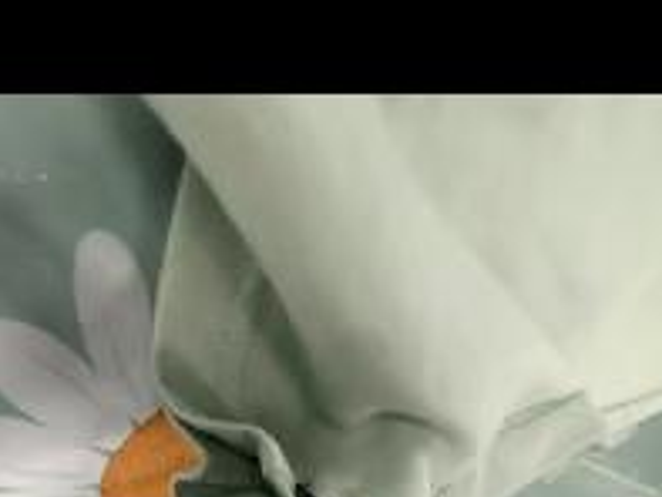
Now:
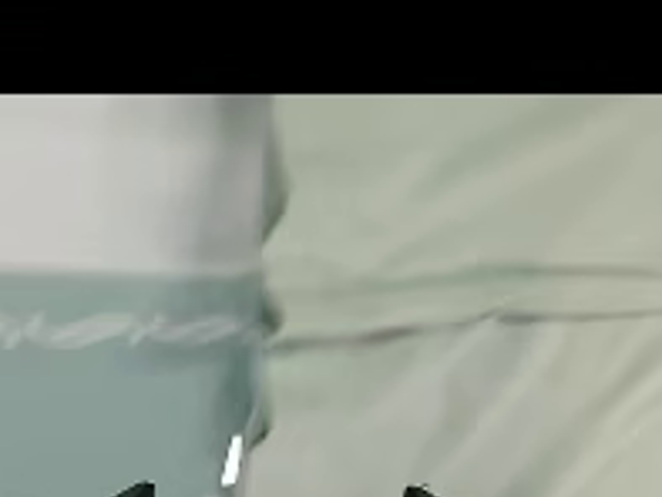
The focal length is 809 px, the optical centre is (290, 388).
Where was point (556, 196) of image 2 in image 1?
out of view
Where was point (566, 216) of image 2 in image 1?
out of view
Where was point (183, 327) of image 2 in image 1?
out of view
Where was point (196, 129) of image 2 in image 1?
out of view
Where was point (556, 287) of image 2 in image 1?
out of view
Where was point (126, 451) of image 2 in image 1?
out of view
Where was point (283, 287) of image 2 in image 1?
out of view
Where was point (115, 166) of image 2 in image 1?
out of view
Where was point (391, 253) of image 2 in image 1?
out of view
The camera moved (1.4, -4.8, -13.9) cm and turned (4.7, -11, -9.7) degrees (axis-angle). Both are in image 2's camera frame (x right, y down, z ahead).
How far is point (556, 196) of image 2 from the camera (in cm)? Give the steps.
In image 1: out of view, so can't triangulate
Estimated depth ≈ 28.2 cm
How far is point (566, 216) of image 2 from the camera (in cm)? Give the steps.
In image 1: out of view, so can't triangulate
Estimated depth ≈ 28.9 cm
